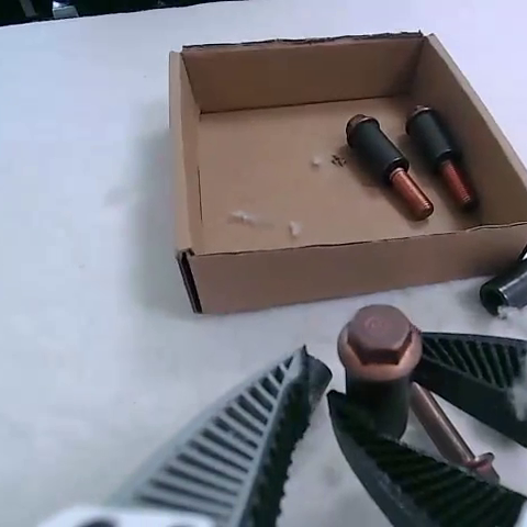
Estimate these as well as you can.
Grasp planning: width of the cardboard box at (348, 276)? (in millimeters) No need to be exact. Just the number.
155
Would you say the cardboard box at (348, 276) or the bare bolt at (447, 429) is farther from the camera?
cardboard box
